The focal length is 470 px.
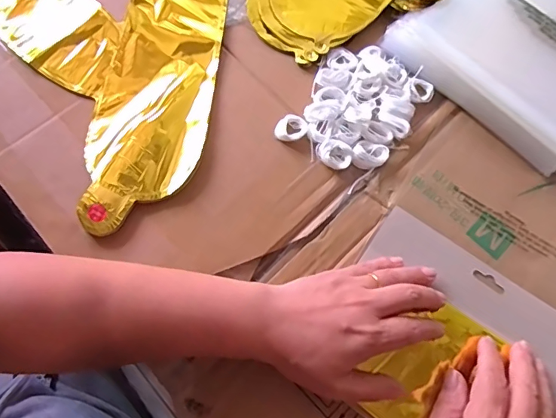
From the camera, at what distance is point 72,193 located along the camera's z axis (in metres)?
0.41

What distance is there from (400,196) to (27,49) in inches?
15.66

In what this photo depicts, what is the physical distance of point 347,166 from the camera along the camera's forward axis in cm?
44.1

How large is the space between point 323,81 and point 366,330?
0.786ft

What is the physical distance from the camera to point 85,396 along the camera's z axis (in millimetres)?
494

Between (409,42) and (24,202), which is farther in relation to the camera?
(409,42)

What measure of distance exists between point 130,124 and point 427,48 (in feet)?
0.97

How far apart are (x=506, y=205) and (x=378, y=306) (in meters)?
0.18

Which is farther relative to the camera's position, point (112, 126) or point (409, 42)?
point (409, 42)

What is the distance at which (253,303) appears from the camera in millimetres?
343

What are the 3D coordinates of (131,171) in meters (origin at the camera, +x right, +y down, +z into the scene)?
(-0.132, -0.034, 0.407)

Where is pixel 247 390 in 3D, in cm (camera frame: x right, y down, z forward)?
(-2.6, 14.0, 37.6)

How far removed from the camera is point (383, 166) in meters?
0.45

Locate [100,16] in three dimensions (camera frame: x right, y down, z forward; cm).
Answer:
(-18.8, -20.3, 46.6)

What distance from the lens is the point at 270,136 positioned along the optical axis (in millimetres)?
445

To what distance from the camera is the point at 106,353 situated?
291mm

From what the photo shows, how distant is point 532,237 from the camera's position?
0.45 m

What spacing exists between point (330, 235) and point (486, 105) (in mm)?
199

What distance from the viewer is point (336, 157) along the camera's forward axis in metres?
0.44

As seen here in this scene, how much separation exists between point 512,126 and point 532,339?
19.1 cm

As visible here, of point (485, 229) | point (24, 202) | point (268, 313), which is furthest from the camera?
point (485, 229)

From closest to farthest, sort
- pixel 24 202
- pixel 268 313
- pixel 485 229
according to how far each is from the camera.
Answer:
1. pixel 268 313
2. pixel 24 202
3. pixel 485 229

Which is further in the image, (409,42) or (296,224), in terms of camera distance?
(409,42)
